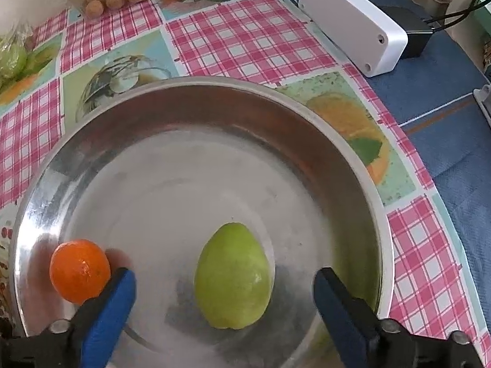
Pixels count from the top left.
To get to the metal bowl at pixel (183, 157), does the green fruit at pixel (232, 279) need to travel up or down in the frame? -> up
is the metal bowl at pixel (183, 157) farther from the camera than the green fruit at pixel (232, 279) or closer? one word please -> farther
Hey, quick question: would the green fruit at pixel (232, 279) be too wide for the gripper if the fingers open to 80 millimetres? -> No
